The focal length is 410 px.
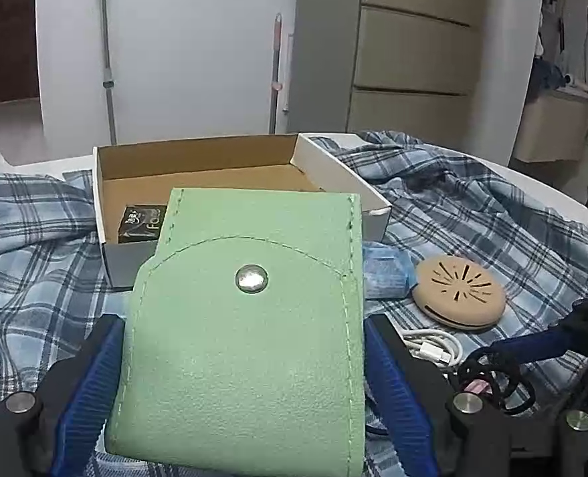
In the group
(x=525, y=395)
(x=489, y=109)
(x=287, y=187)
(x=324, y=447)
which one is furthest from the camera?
(x=489, y=109)

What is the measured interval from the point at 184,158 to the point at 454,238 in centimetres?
29.6

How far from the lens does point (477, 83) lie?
1452mm

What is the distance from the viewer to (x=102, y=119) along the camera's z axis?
1.32m

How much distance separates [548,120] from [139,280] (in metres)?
2.17

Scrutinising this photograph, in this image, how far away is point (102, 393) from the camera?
88 millimetres

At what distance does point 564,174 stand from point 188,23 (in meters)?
2.40

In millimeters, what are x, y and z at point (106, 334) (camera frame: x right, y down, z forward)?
(-49, 26, 100)

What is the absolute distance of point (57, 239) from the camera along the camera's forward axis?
306 mm

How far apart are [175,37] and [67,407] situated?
57.96 inches

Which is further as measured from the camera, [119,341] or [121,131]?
[121,131]

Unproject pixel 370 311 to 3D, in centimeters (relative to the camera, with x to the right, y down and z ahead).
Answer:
(5.6, 5.4, 29.6)

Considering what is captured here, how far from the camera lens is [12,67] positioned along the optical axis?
2.96 metres

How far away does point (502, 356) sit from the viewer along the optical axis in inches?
9.01

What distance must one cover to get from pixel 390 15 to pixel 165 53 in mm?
785

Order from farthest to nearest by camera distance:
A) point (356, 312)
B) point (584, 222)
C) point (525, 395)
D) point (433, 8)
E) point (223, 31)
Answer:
point (223, 31)
point (433, 8)
point (584, 222)
point (525, 395)
point (356, 312)

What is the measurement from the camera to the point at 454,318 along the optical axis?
0.915 ft

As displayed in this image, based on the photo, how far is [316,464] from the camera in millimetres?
93

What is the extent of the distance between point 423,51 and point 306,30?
447 mm

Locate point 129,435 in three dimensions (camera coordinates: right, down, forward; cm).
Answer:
(-4.2, 5.4, 9.5)

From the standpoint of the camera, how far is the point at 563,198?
0.57 m

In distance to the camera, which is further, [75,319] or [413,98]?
[413,98]

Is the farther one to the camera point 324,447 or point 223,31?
point 223,31
